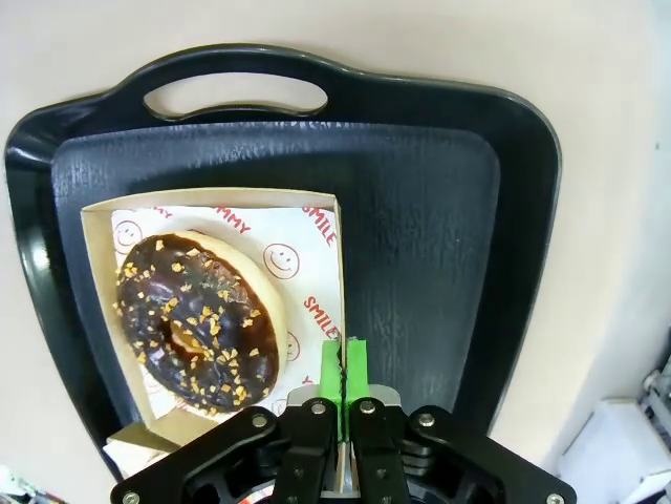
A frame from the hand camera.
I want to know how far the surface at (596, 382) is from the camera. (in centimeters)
21.8
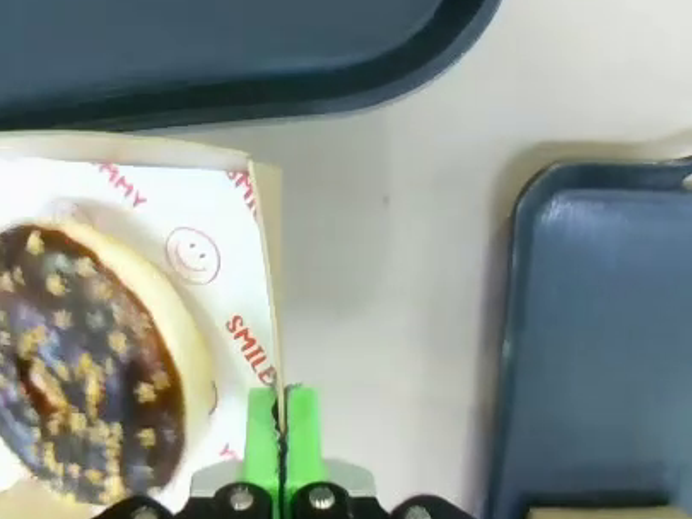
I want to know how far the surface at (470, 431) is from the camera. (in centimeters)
36.3
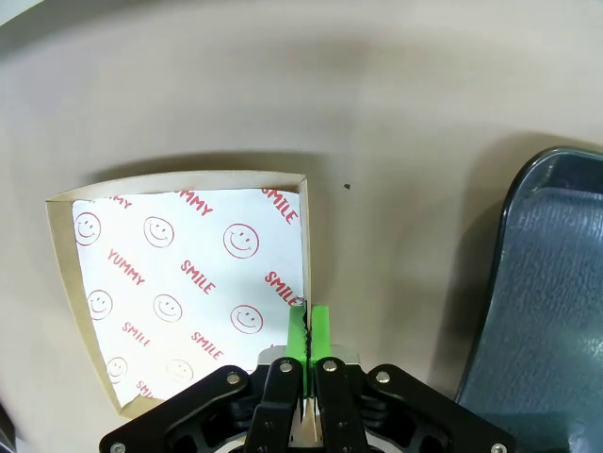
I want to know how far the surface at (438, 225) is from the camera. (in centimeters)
14.7
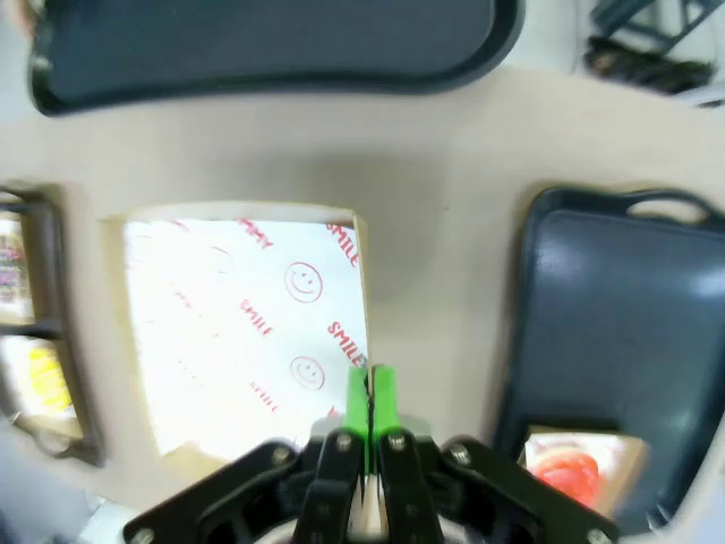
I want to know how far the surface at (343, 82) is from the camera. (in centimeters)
31.5
